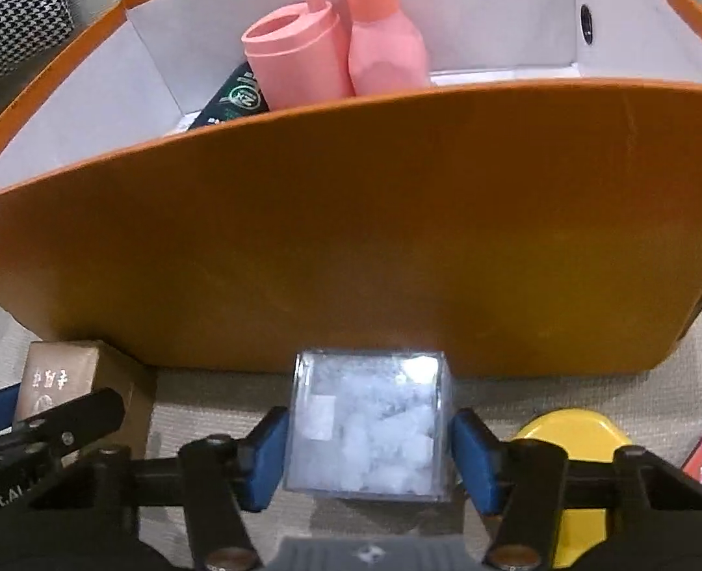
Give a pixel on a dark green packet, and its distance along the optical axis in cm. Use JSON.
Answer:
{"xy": [233, 103], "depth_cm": 28.4}

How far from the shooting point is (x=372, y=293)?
148mm

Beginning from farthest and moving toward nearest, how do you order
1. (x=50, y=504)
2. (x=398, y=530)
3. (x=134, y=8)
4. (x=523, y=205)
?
(x=134, y=8) > (x=398, y=530) > (x=523, y=205) > (x=50, y=504)

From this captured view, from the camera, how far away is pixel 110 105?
11.14 inches

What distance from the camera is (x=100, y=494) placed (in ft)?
0.228

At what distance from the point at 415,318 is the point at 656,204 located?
0.279 feet

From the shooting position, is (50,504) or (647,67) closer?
(50,504)

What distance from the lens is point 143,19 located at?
11.18 inches

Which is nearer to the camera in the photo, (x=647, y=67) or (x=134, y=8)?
(x=647, y=67)

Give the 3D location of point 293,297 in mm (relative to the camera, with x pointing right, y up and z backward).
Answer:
(-19, -4, -158)

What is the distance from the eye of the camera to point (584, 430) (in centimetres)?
16.1

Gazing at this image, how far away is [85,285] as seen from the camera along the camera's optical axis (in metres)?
0.173

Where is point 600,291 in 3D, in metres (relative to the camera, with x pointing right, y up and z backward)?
(0.072, -0.001, -0.127)

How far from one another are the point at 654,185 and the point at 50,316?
24.7 centimetres

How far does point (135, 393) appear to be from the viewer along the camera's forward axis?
0.229 metres

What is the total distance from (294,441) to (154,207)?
0.077m

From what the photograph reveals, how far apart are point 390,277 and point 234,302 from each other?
5.9cm

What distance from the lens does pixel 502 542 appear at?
0.059m

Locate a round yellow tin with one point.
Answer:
(571, 438)
